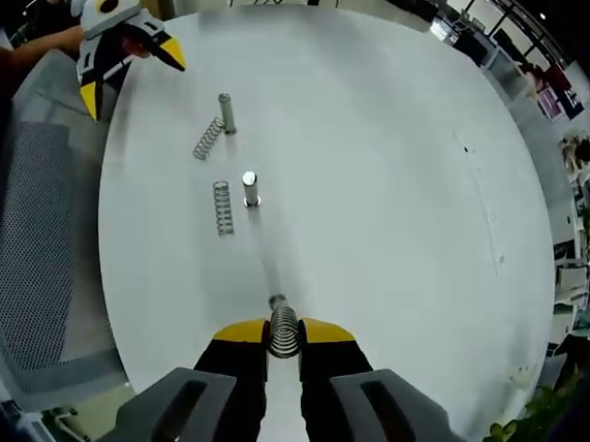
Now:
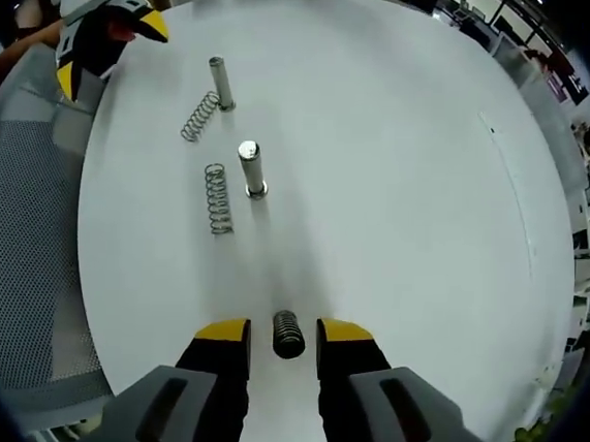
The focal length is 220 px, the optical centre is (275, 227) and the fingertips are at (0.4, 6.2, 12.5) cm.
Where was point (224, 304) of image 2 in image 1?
[225, 300]
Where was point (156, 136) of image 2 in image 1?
[170, 152]
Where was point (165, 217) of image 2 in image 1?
[180, 220]
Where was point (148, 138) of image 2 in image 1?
[163, 153]
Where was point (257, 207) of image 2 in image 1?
[253, 215]
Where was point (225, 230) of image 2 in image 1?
[228, 232]
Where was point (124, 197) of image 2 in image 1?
[143, 202]
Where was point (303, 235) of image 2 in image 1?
[288, 242]
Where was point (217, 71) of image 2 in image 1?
[224, 105]
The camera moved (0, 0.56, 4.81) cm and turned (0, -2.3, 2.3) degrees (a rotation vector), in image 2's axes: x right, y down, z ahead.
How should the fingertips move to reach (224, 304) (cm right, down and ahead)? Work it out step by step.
Same point in image 1: (225, 300)
Lens distortion: small
With the camera's turn undone = (225, 300) rotated by (0, 2.3, -2.3) degrees = (237, 301)
Parallax in x = 237 − 224 = 13 px
Pixels from centre = 237 − 275 = -38 px
Depth = (focal length × move right − pixels from centre × move ahead) / parallax = (220 × 0 − (-38) × 4.81) / 13 = (0 − (-182.78)) / 13 = 182.78 / 13 = 14.1 cm
Right of the camera ≈ -3.5 cm
Down from the camera ≈ 5.3 cm
Offset = (right, down, depth) − fingertips = (-3.5, 5.3, 14.1) − (0.4, 6.2, 12.5) = (-3.9, -0.9, 1.6) cm
Between the fingers? no
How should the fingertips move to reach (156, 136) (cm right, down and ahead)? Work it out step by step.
Same point in image 1: (170, 152)
Lens distortion: too large to triangulate
Depth ≈ 17.7 cm
Right of the camera ≈ -11.5 cm
Down from the camera ≈ -8.7 cm
Offset = (right, down, depth) − fingertips = (-11.5, -8.7, 17.7) − (0.4, 6.2, 12.5) = (-11.9, -14.9, 5.2) cm
Between the fingers? no
